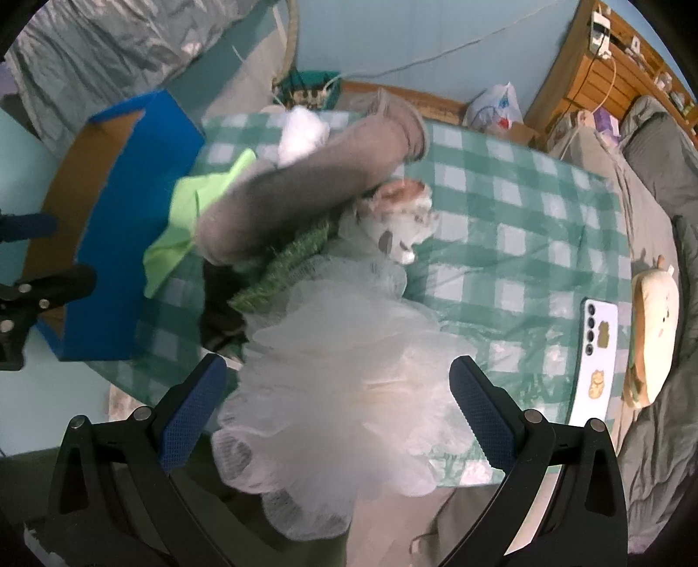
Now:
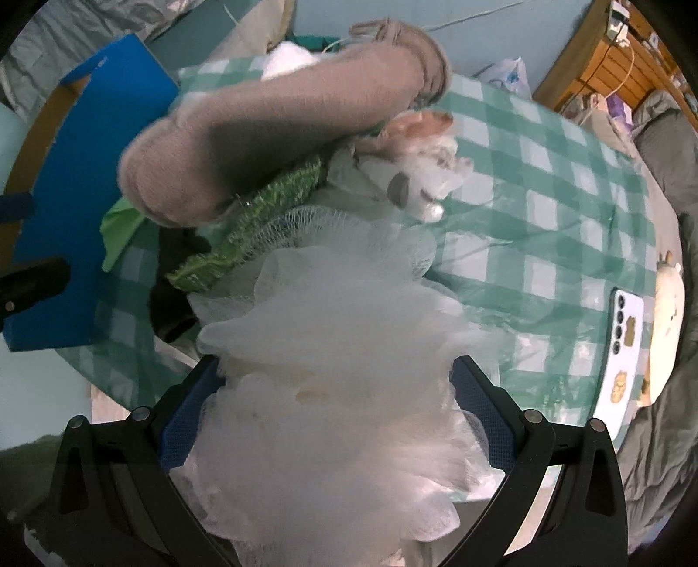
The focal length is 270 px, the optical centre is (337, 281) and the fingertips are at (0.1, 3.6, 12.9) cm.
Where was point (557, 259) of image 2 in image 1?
[526, 278]
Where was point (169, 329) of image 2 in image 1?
[217, 343]
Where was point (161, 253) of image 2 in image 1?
[206, 284]
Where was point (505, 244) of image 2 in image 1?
[477, 270]
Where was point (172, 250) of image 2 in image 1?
[213, 281]
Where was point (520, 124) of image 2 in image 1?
[494, 166]
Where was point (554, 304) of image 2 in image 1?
[524, 316]
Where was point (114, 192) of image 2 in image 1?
[156, 230]
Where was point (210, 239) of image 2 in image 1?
[245, 274]
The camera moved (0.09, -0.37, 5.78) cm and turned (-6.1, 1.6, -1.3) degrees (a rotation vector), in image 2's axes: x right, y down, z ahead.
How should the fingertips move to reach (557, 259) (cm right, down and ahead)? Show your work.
In image 1: (526, 278)
Lens distortion: too large to triangulate
Depth by eye ≈ 16.5 cm
Right of the camera ≈ 18.0 cm
Down from the camera ≈ -1.8 cm
Offset = (right, down, depth) − fingertips = (18.0, -1.8, 16.5) − (0.1, 3.6, 12.9) = (17.9, -5.4, 3.6) cm
Between the fingers? no
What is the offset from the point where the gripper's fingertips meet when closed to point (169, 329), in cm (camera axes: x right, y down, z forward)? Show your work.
In image 1: (217, 343)
Lens distortion: too large to triangulate
Depth by eye ≈ 14.7 cm
Right of the camera ≈ -10.8 cm
Down from the camera ≈ 3.1 cm
Offset = (right, down, depth) − fingertips = (-10.8, 3.1, 14.7) − (0.1, 3.6, 12.9) = (-10.9, -0.5, 1.8) cm
Between the fingers? no
